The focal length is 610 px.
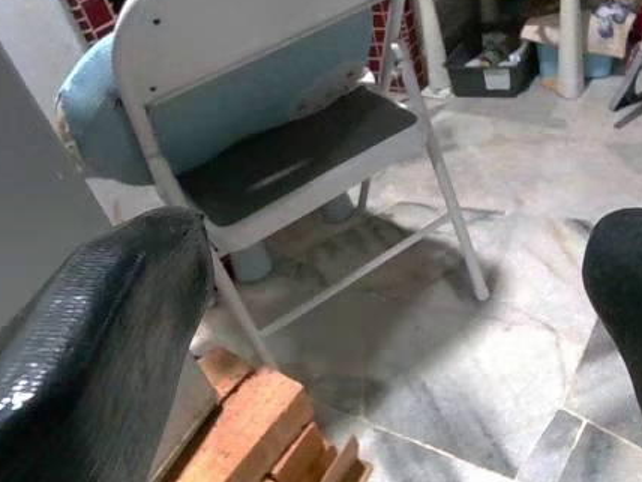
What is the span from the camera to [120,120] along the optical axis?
0.757 meters

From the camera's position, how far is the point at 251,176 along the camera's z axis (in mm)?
907

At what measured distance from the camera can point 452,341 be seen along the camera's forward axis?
1059mm

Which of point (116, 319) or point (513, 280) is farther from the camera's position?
point (513, 280)

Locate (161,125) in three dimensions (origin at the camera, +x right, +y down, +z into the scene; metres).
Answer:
(-0.212, -0.155, 0.821)

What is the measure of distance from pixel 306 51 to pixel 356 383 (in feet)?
1.814

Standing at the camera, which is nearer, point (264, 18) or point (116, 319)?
point (116, 319)

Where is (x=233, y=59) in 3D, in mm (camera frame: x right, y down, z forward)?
(-112, -233, 779)

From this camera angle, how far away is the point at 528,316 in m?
1.052

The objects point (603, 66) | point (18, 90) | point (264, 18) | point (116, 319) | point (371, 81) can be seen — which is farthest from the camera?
point (603, 66)

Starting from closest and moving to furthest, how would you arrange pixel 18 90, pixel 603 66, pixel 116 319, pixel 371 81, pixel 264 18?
pixel 116 319 < pixel 18 90 < pixel 264 18 < pixel 371 81 < pixel 603 66

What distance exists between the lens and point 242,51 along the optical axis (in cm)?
77.8

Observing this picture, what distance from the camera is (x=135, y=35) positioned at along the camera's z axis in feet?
2.196

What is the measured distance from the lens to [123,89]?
69.6cm

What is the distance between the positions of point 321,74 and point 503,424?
599 millimetres

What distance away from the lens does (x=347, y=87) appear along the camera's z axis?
39.29 inches

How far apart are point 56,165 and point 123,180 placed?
10.38 inches

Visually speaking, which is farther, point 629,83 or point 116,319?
point 629,83

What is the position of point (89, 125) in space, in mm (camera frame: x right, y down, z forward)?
(-285, -144, 768)

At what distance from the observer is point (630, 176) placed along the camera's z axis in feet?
4.074

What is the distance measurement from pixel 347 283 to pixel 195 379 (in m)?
0.297

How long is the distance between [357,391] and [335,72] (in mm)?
526

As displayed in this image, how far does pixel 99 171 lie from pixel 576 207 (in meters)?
0.907
